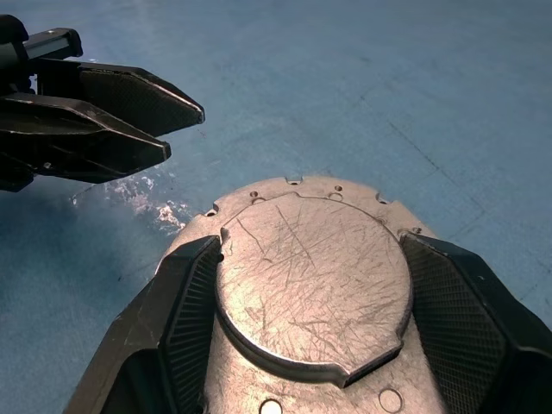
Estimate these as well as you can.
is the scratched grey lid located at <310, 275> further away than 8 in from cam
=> no
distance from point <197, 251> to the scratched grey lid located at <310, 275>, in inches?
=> 1.2 in
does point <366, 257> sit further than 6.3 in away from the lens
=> no
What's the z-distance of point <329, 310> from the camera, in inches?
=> 3.4 in
